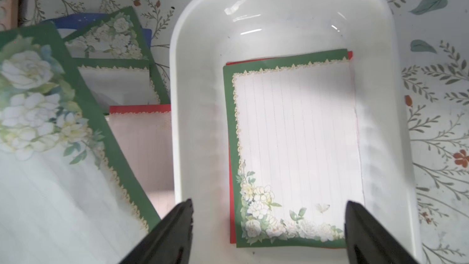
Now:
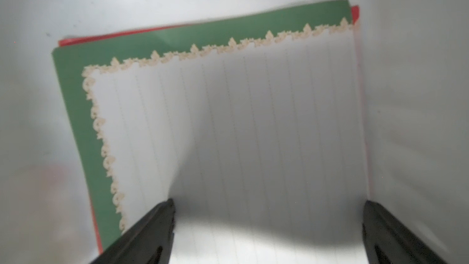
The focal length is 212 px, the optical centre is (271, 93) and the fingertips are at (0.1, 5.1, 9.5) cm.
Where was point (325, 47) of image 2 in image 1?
[335, 69]
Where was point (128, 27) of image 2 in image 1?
[251, 57]
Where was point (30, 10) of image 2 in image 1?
[217, 49]
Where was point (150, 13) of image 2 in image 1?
[260, 52]
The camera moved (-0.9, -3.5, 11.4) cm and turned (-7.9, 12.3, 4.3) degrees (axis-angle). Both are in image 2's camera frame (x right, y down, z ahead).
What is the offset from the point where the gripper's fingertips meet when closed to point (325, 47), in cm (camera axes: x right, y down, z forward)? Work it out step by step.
Match in image 1: (335, 69)
Lens distortion: small
Corrected for the turn = (335, 69) rotated by (7.9, -12.3, -4.3) degrees = (286, 37)
Disparity in x = 286 − 325 = -39 px
Pixels from centre = 286 − 271 = 15 px
Depth = (focal length × move right − pixels from centre × move ahead) / disparity = (212 × (-0.9) − 15 × 11.4) / (-39) = (-190.8 − 171) / (-39) = -361.8 / (-39) = 9.3 cm
Right of the camera = (x − centre x) × depth / focal length = (325 − 271) × 9.3 / 212 = 2.4 cm
Down from the camera = (y − centre y) × depth / focal length = (47 − 93) × 9.3 / 212 = -2.0 cm
From the fingertips = (right, down, depth) − fingertips = (2.4, -2.0, 9.3) − (0.1, 5.1, 9.5) = (2.3, -7.1, -0.2) cm
Between the fingers? no
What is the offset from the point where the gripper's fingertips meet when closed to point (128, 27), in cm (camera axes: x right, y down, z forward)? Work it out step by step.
Match in image 1: (251, 57)
Lens distortion: small
Corrected for the turn = (251, 57) rotated by (7.9, -12.3, -4.3) degrees = (198, 27)
Disparity in x = 198 − 128 = 70 px
Pixels from centre = 198 − 271 = -73 px
Depth = (focal length × move right − pixels from centre × move ahead) / disparity = (212 × (-0.9) − (-73) × 11.4) / 70 = (-190.8 − (-832.2)) / 70 = 641.4 / 70 = 9.2 cm
Right of the camera ≈ -6.2 cm
Down from the camera ≈ -2.7 cm
From the fingertips = (right, down, depth) − fingertips = (-6.2, -2.7, 9.2) − (0.1, 5.1, 9.5) = (-6.3, -7.8, -0.3) cm
Between the fingers? no
